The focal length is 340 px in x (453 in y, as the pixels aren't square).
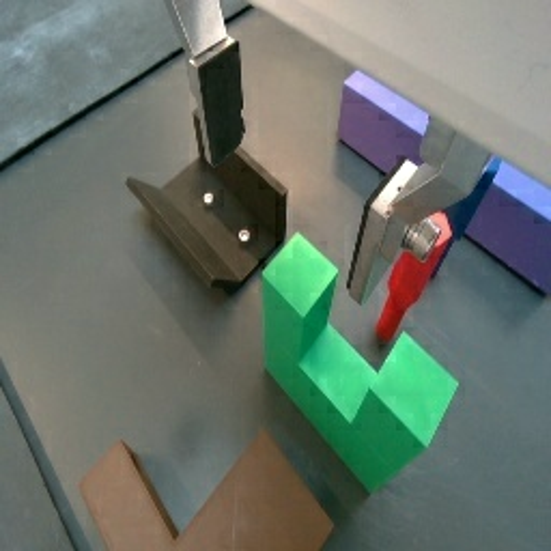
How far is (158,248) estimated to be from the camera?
31.5 cm

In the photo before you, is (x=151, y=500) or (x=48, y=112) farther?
(x=48, y=112)

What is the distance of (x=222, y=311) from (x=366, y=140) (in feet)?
0.65

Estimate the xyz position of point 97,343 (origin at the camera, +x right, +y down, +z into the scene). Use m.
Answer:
(-0.141, 0.042, 0.275)

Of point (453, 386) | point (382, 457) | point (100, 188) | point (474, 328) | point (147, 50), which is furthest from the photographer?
point (147, 50)

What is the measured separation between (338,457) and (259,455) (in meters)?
0.06

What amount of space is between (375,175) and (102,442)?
30.9cm

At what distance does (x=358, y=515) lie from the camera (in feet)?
0.73

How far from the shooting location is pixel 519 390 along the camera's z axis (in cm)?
25.6

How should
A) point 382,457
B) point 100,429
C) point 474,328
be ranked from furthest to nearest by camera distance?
point 474,328 > point 100,429 > point 382,457

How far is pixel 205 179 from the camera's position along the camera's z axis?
0.34 metres

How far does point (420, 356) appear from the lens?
0.16 metres

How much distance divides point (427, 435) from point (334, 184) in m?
0.24

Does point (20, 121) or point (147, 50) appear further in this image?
point (147, 50)

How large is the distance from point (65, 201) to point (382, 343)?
324 mm

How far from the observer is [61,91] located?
38.4 centimetres

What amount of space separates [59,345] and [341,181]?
0.28 m

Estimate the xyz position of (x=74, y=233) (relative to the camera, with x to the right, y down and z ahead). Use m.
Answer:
(-0.189, -0.030, 0.323)

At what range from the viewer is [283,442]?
0.24 metres

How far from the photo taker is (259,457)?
0.21m

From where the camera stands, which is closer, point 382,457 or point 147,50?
point 382,457

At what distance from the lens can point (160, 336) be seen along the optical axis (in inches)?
10.91

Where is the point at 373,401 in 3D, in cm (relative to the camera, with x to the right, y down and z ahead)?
(5.0, 4.5, 15.9)
